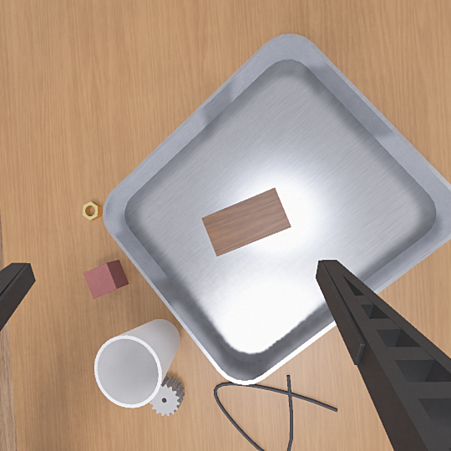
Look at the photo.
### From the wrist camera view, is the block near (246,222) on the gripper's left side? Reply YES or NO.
NO.

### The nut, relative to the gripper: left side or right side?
Left.

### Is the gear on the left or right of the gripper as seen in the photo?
Left.

